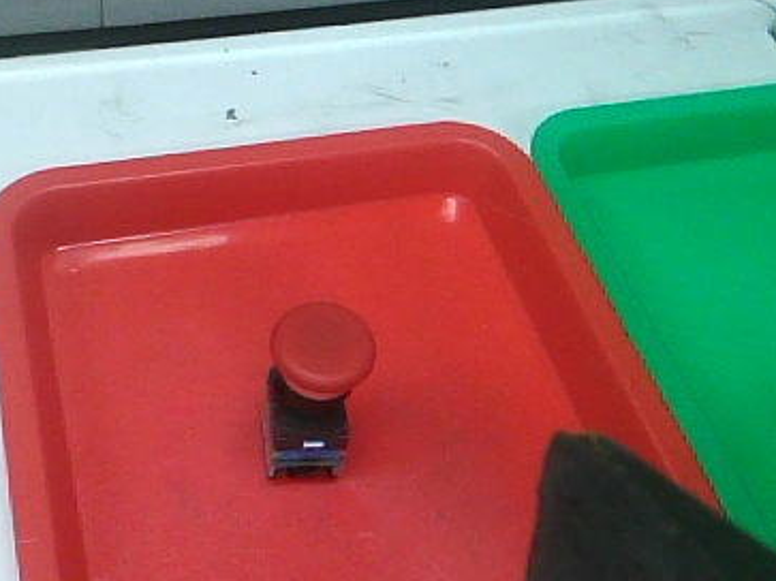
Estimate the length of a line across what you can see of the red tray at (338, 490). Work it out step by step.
Physical size: about 25.9 cm
Edge pixels: (17, 527), (690, 451)
Size in the image = sqrt((690 - 17)^2 + (527 - 451)^2) = 677 px
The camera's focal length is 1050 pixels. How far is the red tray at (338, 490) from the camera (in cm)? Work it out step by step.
Depth = focal length * physical size / size in the image = 1050 * 25.9 / 677 = 40.2 cm
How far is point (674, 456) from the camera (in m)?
0.411
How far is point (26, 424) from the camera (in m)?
0.401
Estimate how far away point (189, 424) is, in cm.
43.3
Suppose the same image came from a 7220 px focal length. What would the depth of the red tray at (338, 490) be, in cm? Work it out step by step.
Depth = focal length * physical size / size in the image = 7220 * 25.9 / 677 = 276.2 cm
